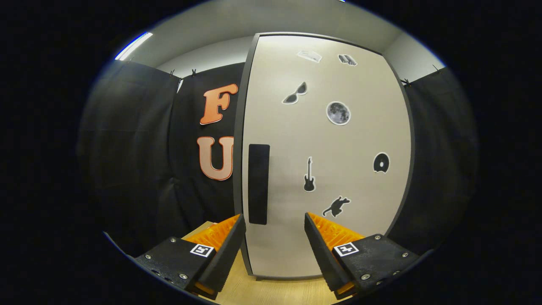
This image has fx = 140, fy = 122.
- pixel (184, 143) observed depth: 84.8 centimeters
- camera range to pixel (225, 200): 80.5 centimeters
- pixel (177, 114) depth value: 85.0 centimeters
- pixel (184, 158) distance from viewpoint: 85.0 centimeters
- range to pixel (225, 124): 77.9 centimeters
